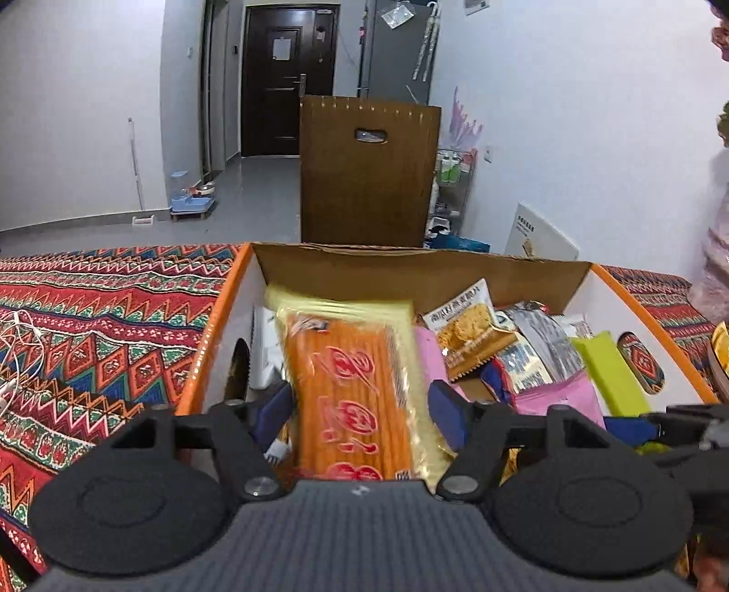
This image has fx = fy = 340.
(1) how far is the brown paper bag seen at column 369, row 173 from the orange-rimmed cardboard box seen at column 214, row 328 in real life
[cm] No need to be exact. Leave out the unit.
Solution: 80
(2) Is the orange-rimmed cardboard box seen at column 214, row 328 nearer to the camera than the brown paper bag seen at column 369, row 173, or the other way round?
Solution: orange-rimmed cardboard box
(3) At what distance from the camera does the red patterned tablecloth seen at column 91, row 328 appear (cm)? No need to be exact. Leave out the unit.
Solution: 23
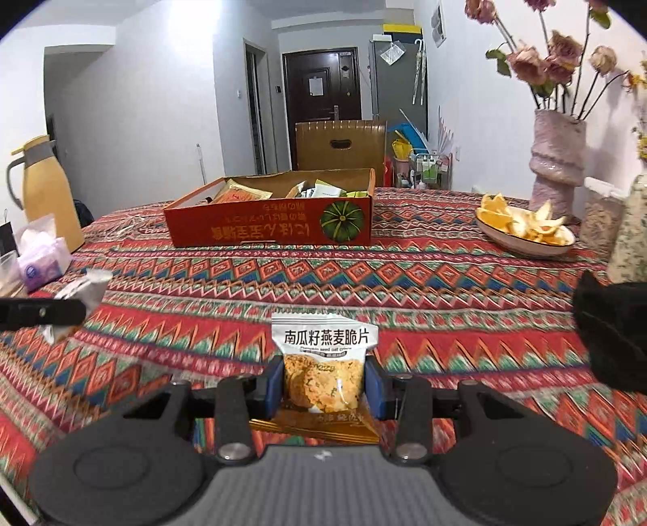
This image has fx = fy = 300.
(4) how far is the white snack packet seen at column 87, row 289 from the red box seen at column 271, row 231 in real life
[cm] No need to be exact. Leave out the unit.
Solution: 27
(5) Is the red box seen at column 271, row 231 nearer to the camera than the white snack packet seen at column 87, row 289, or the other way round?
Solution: white snack packet
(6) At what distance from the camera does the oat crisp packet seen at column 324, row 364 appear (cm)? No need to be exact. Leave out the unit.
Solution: 13
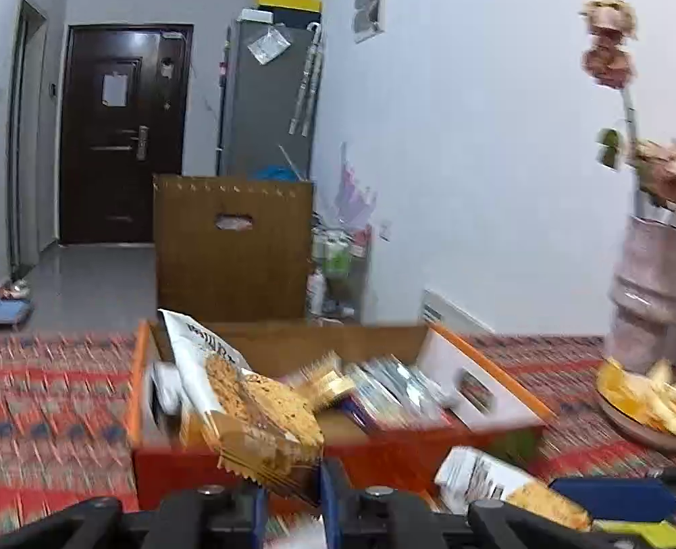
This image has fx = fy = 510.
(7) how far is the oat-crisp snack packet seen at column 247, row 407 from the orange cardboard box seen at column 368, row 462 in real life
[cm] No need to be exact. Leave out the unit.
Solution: 21
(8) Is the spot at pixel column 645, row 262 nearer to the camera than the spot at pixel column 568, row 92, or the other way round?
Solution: spot at pixel column 645, row 262
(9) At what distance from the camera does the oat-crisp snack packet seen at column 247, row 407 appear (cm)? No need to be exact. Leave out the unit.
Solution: 13
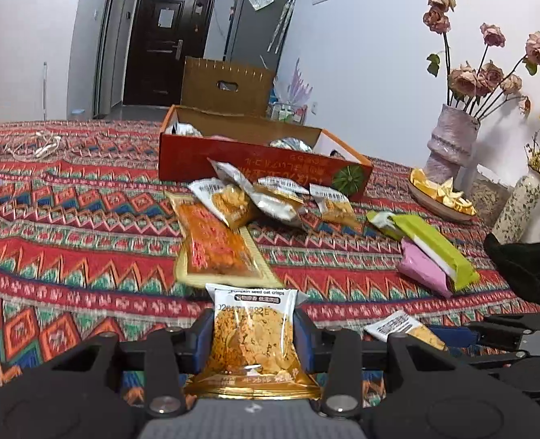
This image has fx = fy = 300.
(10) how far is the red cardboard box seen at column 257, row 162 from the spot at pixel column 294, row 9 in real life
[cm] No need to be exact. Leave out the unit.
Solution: 285
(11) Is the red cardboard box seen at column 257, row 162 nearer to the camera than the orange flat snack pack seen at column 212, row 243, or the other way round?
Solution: orange flat snack pack
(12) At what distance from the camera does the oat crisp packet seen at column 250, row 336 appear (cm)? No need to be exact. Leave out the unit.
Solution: 13
